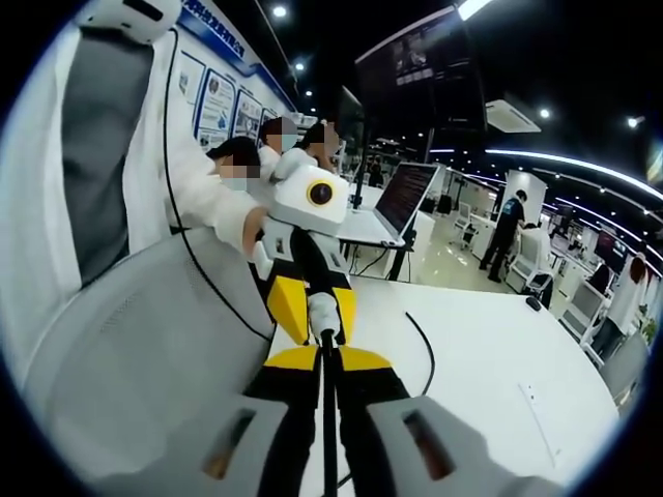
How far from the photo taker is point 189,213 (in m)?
0.27

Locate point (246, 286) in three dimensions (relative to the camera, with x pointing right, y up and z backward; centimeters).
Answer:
(-15.0, -6.4, -36.1)

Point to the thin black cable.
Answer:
(328, 409)

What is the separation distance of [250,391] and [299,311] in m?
0.08

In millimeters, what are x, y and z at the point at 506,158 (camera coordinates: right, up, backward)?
(4477, 2330, -3887)

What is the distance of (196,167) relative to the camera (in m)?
0.27

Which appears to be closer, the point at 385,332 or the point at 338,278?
the point at 338,278

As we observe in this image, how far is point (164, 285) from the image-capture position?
0.20 m

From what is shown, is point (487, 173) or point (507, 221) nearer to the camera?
point (507, 221)

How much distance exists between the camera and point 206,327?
25.7 centimetres

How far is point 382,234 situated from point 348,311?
1.710ft

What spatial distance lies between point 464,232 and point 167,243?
15.104 feet

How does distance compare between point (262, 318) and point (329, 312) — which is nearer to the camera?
point (329, 312)

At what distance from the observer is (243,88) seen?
2002 mm

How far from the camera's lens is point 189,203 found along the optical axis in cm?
26.5

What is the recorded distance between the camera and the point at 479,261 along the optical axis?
3.35 metres

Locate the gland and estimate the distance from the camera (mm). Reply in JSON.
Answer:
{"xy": [322, 311], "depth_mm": 142}

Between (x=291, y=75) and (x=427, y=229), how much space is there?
3.36 metres

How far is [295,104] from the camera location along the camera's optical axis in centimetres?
397.0
